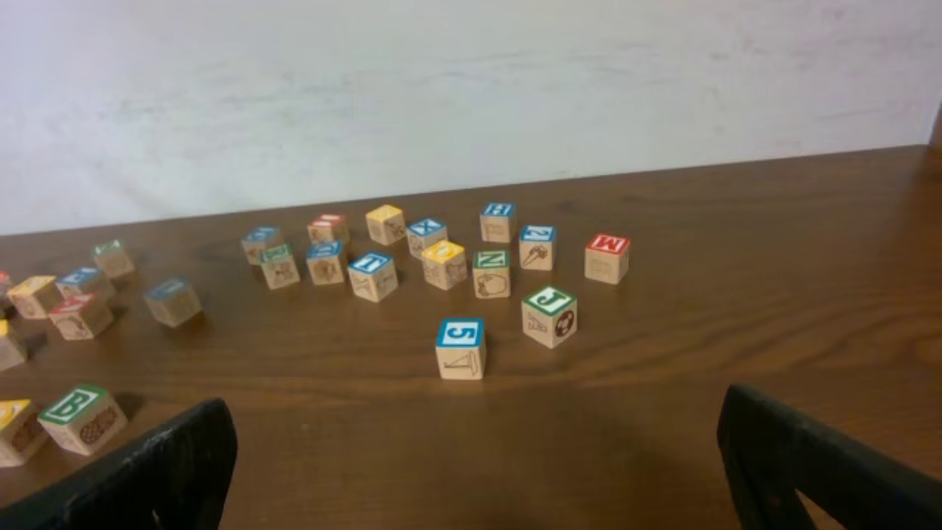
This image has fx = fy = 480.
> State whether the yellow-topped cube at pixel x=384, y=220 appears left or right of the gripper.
left
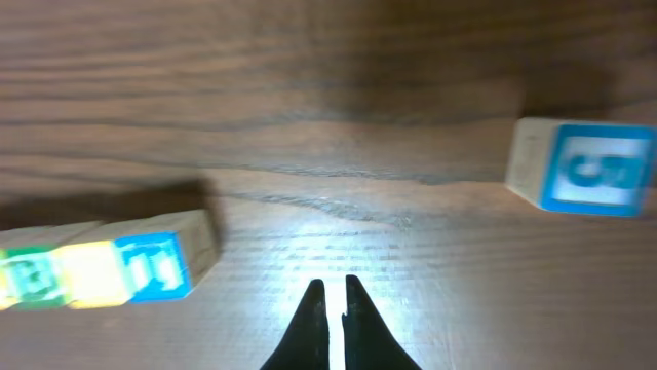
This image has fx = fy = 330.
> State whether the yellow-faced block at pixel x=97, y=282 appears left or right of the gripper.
left
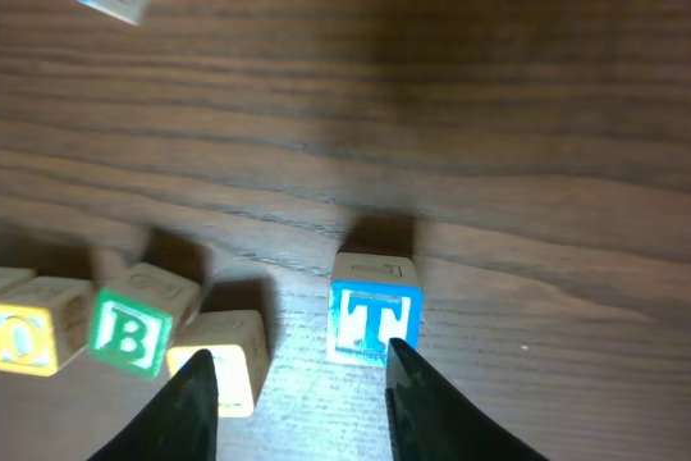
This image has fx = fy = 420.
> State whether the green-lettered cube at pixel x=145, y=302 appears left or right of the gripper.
left
